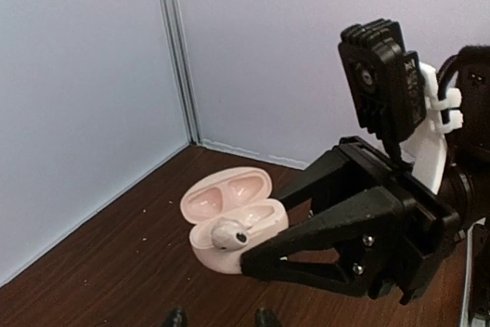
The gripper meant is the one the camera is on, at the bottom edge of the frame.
Prompt: Are the jaws nearer the pink charging case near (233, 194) or the rounded white earbud?
Response: the rounded white earbud

